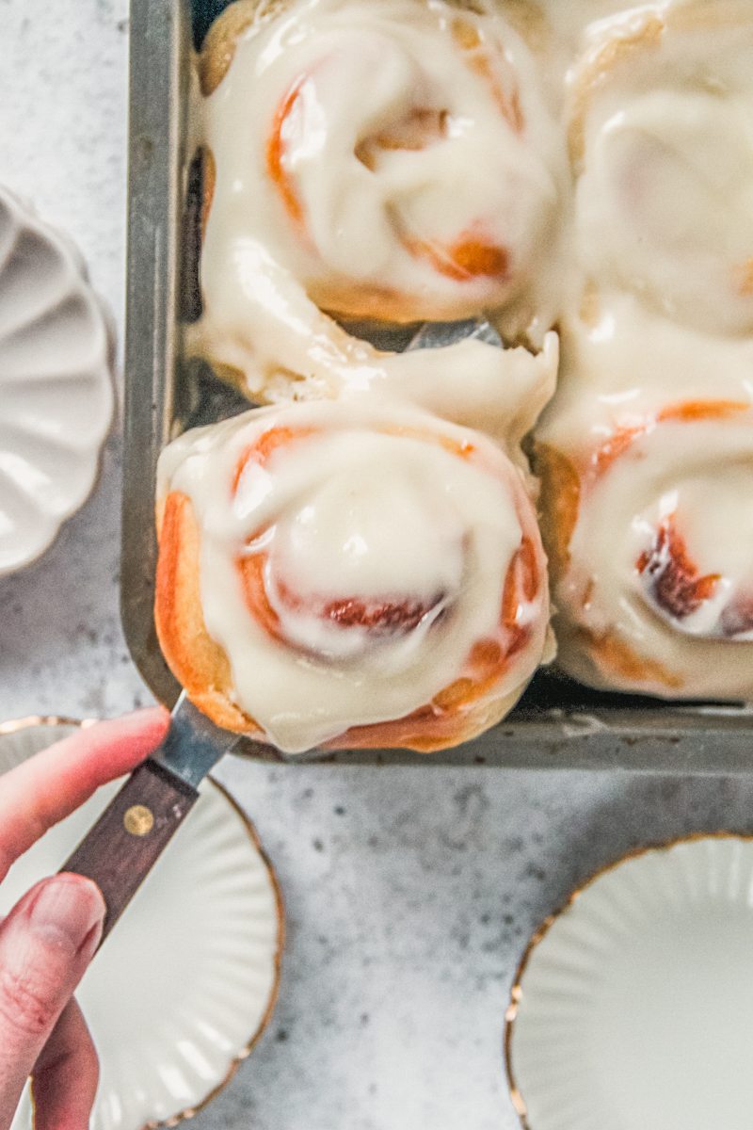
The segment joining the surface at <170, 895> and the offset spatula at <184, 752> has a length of 10.5 cm.
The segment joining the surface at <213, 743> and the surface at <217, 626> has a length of 3.8 cm.
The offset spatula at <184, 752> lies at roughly 41.6 cm from the camera.
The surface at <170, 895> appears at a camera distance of 50.7 cm.
